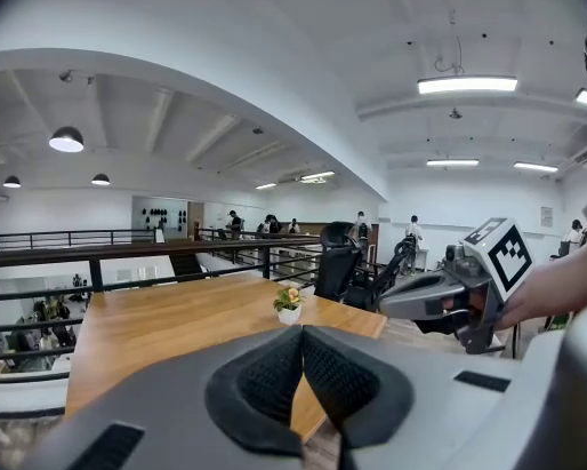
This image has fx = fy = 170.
Query: What's the spatial distance between the spot at pixel (418, 125) and the spot at pixel (231, 293), in m?
Result: 4.41 m
Query: which one closer to camera, the spot at pixel (376, 170) or the spot at pixel (348, 125)?
Result: The spot at pixel (348, 125)
Query: Which of the spot at pixel (418, 125) and the spot at pixel (386, 247) is the camera farther from?
Result: The spot at pixel (386, 247)
